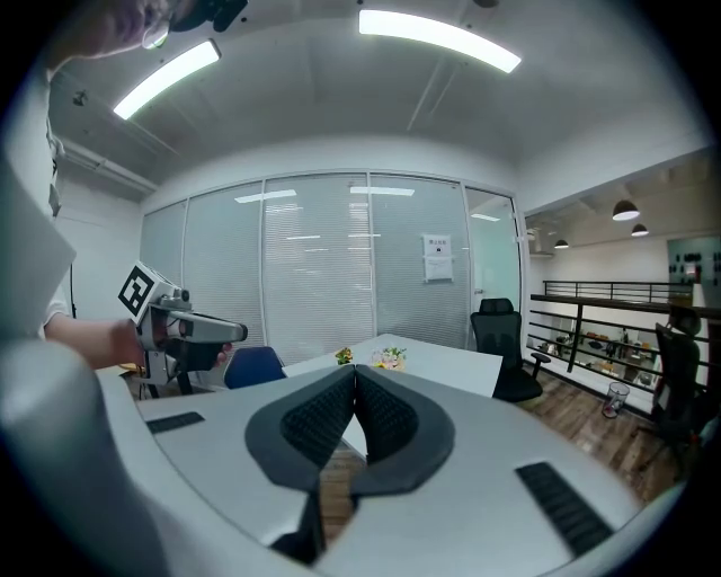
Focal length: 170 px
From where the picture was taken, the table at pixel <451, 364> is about 91 cm away.
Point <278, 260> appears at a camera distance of 155 cm.
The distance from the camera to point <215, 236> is 148 cm.
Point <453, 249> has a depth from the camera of 168 cm.
